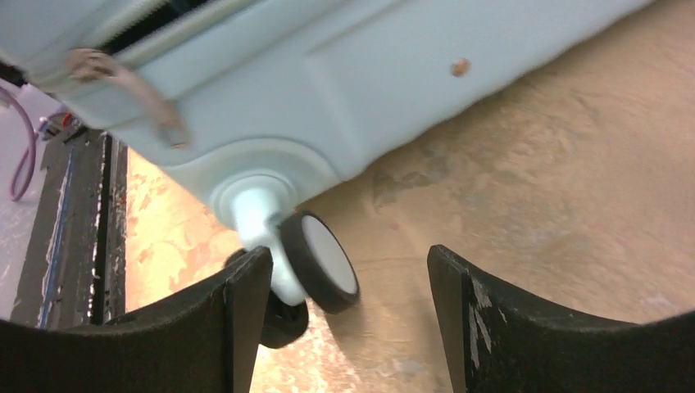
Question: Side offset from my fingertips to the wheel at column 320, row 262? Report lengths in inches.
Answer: The lateral offset of the wheel at column 320, row 262 from the gripper fingertips is 0.5 in to the left.

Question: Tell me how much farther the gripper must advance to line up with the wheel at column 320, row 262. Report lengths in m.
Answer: Measured along the approach axis, the fingertips are short of the wheel at column 320, row 262 by 0.009 m.

